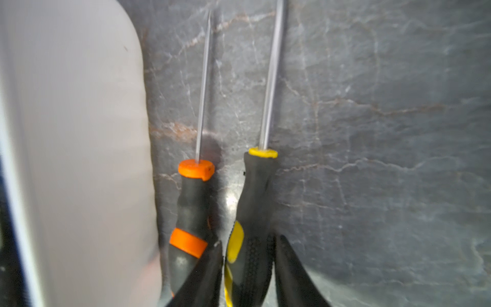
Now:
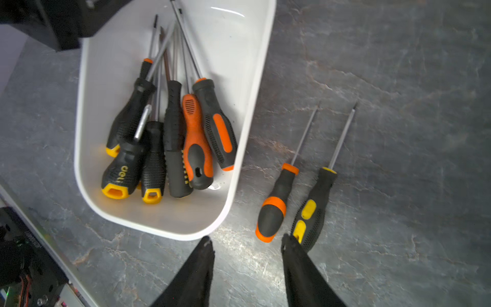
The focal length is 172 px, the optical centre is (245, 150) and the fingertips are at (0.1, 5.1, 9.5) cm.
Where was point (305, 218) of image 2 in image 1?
[230, 261]
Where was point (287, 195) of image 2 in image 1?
[201, 219]
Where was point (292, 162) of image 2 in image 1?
[197, 156]
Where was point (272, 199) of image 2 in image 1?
[175, 235]
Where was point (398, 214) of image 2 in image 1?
[432, 202]
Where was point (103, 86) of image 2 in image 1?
out of view
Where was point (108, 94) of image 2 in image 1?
out of view
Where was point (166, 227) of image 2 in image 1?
out of view
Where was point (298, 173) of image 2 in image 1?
[216, 171]
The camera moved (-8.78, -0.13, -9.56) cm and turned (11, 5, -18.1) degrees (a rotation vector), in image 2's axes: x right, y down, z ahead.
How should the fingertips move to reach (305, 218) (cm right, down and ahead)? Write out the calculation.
Same point in image 1: (230, 261)
Lens distortion: small
With the camera's turn undone = (230, 261) rotated by (-11, -5, 18.1) degrees = (165, 303)
Shift in x = 165 - 305 = -140 px
Pixels from centre = 165 - 245 = -80 px
Depth = (focal length * move right - pixels from centre * move ahead) / shift = (172 * (-8.78) - (-80) * (-9.56)) / (-140) = (-1510.16 - 764.8) / (-140) = -2274.96 / (-140) = 16.2 cm
Right of the camera ~ 5.7 cm
Down from the camera ~ 6.0 cm
From the fingertips = (right, down, depth) - fingertips = (5.7, 6.0, 16.2) - (0.1, 5.1, 9.5) = (5.6, 0.9, 6.7) cm
Would closing now pinch that exact spot? no
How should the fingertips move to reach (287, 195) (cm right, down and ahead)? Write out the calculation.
Same point in image 1: (201, 219)
Lens distortion: small
With the camera's turn undone = (201, 219) rotated by (-11, -5, 18.1) degrees = (152, 241)
Shift in x = 152 - 287 = -135 px
Pixels from centre = 152 - 245 = -93 px
Depth = (focal length * move right - pixels from centre * move ahead) / shift = (172 * (-8.78) - (-93) * (-9.56)) / (-135) = (-1510.16 - 889.08) / (-135) = -2399.24 / (-135) = 17.8 cm
Right of the camera ~ 4.3 cm
Down from the camera ~ 4.4 cm
From the fingertips = (right, down, depth) - fingertips = (4.3, 4.4, 17.8) - (0.1, 5.1, 9.5) = (4.2, -0.7, 8.3) cm
Would closing now pinch that exact spot? no
